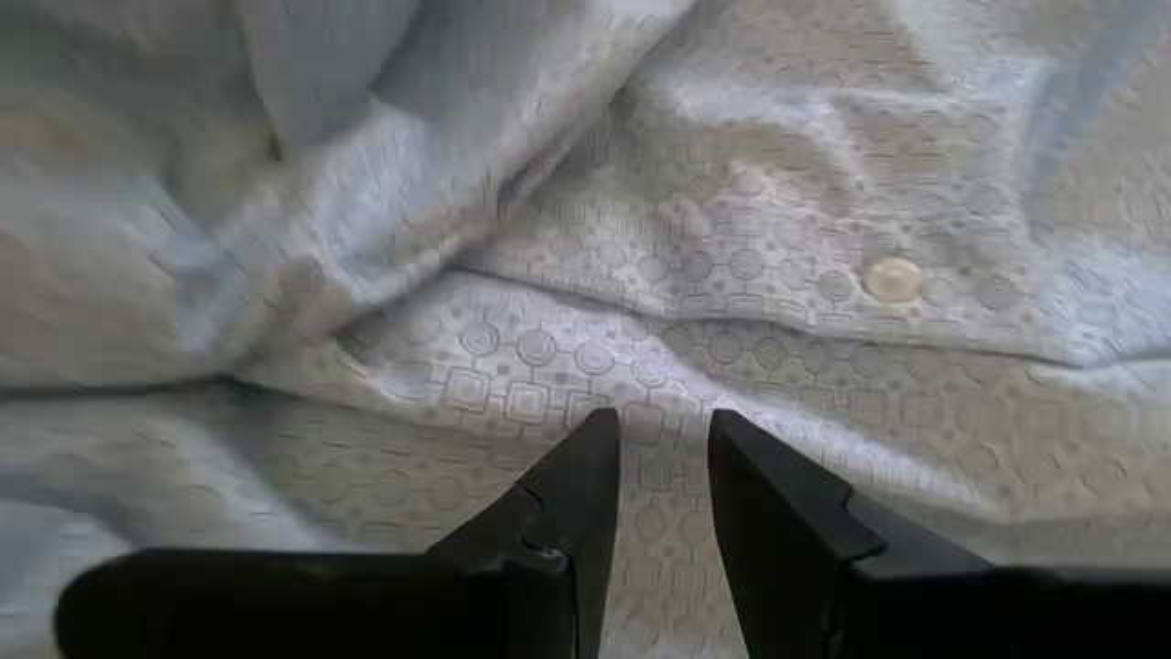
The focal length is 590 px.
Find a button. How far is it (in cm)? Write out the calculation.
Pixel: (895, 280)
Endpoints: (864, 275), (920, 286)
Size in pixels = √((920 − 864)² + (286 − 275)²) = 57 px
Physical size ≈ 1.3 cm
Depth = focal length × physical size ÷ size in pixels = 590 × 1.3 ÷ 57 = 13.5 cm
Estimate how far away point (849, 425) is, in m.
0.125
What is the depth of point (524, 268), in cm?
12.8
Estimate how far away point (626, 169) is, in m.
0.139
